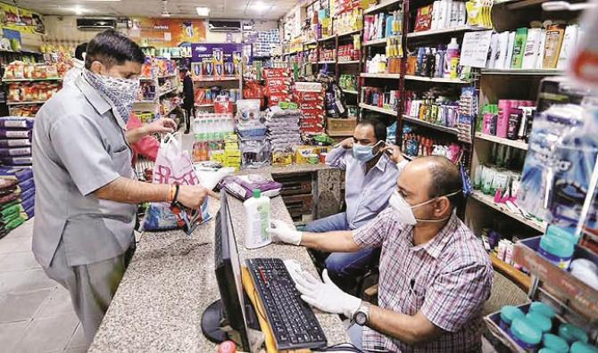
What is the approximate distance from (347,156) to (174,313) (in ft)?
7.52

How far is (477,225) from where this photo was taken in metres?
2.95

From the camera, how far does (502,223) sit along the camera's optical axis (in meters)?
2.87

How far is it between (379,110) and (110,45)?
310 centimetres

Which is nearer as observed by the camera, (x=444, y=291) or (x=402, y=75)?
(x=444, y=291)

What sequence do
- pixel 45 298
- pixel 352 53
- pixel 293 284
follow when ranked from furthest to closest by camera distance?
pixel 352 53 > pixel 45 298 > pixel 293 284

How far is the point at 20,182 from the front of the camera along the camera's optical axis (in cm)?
482

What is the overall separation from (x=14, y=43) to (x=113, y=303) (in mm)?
10356

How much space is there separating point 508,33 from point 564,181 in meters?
2.08

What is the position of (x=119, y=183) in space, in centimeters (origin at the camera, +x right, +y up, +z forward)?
(-79, -3, 164)

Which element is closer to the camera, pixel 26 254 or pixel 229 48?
pixel 26 254

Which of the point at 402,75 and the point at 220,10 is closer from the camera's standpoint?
the point at 402,75

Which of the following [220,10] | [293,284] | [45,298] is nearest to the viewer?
[293,284]

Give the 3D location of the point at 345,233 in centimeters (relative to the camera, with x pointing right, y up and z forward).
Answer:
(26, -32, 205)

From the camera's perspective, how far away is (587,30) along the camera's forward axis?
422 millimetres

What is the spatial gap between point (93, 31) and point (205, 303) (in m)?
16.4

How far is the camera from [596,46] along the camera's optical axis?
0.42 meters

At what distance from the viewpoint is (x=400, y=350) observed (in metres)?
1.58

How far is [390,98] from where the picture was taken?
410 centimetres

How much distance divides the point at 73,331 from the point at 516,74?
3664mm

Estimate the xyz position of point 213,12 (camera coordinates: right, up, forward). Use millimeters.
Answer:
(-3036, 5865, 13297)

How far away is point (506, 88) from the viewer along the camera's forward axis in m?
2.69

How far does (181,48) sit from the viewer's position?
1373 centimetres
